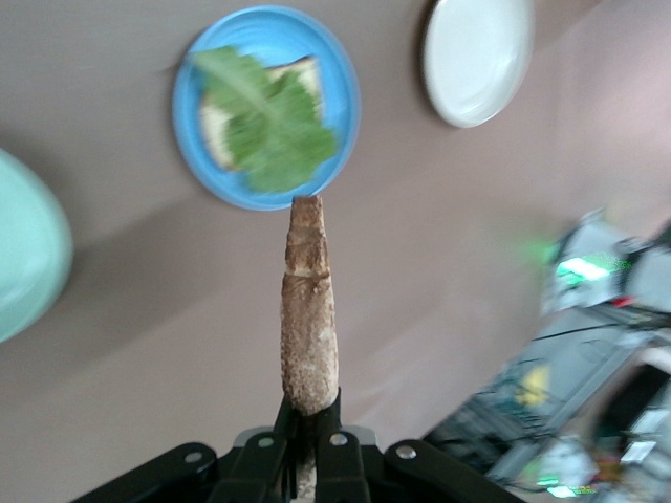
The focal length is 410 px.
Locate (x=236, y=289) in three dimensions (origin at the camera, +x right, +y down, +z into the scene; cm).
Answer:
(-12.5, 4.1, 49.6)

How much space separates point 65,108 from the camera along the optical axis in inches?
13.43

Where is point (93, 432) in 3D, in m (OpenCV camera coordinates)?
(-0.278, 0.201, 0.457)

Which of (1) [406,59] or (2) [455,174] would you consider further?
(2) [455,174]

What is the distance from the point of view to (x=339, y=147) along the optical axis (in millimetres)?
477

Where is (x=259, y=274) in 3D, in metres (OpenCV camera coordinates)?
(-0.099, 0.022, 0.506)

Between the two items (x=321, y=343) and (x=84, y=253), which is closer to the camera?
(x=321, y=343)

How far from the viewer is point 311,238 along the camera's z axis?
157 millimetres

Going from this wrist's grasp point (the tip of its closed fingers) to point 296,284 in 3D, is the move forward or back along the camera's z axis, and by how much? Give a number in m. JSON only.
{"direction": "back", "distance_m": 0.022}

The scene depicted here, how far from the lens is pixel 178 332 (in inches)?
18.65

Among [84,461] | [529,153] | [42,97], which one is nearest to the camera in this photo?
[42,97]

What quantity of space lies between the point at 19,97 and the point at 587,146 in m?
0.936

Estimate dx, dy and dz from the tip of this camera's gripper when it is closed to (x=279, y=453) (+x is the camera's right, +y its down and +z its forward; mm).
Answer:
(-6, -8, -52)

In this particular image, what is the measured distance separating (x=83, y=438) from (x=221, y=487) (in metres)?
0.474

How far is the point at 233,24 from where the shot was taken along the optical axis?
38.1cm

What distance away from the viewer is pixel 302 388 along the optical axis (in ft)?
0.430

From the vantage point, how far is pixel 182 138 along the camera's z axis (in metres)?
0.402

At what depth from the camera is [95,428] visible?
1.499ft

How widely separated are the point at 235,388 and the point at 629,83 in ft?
3.167

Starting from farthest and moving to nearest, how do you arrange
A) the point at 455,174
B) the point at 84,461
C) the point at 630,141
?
1. the point at 630,141
2. the point at 455,174
3. the point at 84,461

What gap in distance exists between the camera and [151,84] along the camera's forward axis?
0.371 metres

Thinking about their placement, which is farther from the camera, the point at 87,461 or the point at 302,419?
the point at 87,461

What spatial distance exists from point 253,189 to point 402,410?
0.562 metres

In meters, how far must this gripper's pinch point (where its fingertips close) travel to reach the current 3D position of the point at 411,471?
0.069

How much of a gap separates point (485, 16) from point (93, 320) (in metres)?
0.617

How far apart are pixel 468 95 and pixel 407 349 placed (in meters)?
0.434

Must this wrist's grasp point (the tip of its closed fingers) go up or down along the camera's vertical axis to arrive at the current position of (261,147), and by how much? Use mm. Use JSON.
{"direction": "up", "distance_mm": 175}
